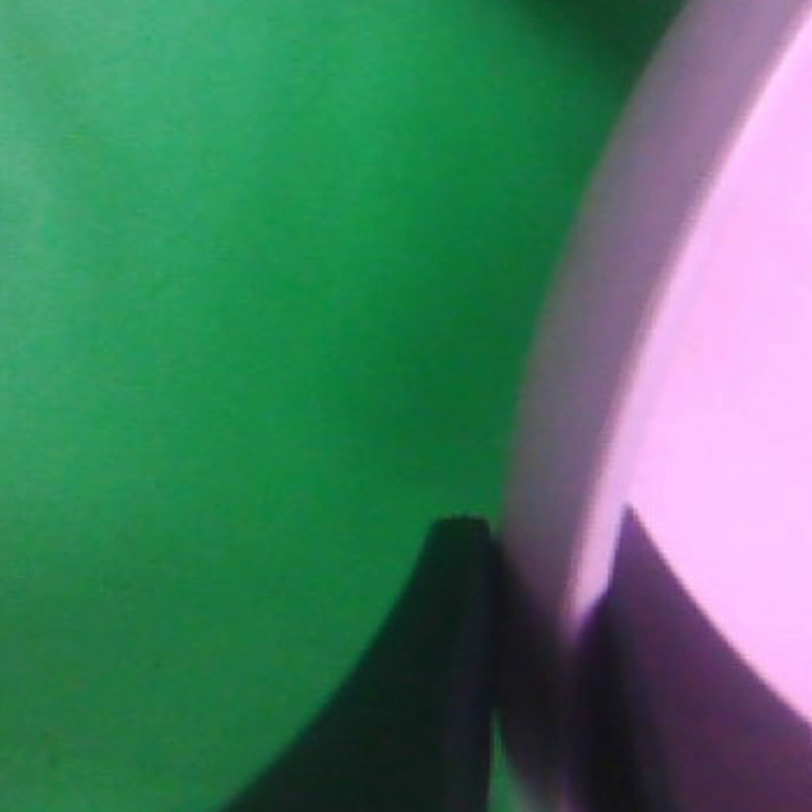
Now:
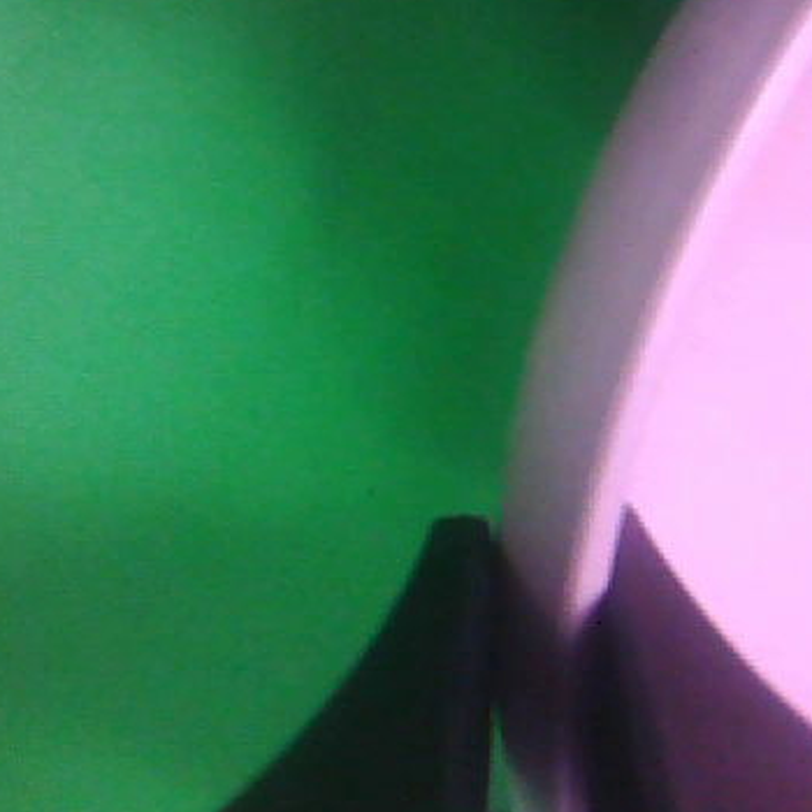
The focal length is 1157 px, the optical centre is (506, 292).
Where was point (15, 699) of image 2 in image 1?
hidden
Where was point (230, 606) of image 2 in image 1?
hidden
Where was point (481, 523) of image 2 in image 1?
on the gripper
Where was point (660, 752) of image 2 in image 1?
on the gripper
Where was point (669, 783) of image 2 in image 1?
on the gripper
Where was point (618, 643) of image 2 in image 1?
on the gripper
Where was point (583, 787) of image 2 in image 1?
on the gripper
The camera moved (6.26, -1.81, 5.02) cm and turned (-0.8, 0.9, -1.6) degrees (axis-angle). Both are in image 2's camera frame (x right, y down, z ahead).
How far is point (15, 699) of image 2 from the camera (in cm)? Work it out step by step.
In image 1: hidden, so can't triangulate
Depth by eye ≈ 19.1 cm
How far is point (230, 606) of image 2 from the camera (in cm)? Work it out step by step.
In image 1: hidden, so can't triangulate
Depth by eye ≈ 21.6 cm
